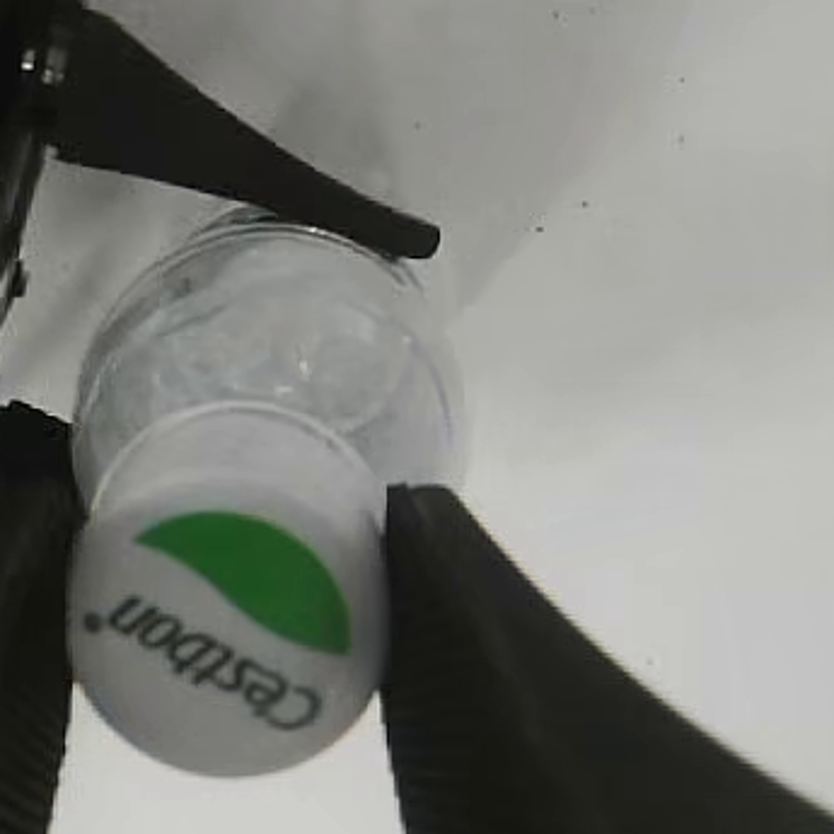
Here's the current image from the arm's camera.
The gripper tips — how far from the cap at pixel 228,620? roughly 1.2 cm
